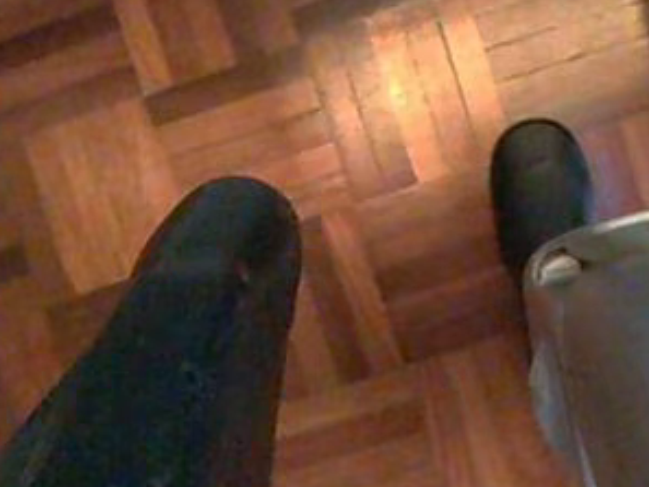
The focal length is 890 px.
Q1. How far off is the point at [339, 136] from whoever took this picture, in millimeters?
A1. The point at [339, 136] sits about 647 millimeters away.

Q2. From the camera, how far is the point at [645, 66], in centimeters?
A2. The depth is 59.9 centimeters.

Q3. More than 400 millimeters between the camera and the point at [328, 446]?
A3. yes

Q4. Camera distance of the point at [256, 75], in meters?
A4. It's 0.653 meters away.

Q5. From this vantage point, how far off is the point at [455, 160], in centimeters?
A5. Depth: 63.1 centimeters.

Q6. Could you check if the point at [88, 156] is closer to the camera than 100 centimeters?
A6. yes

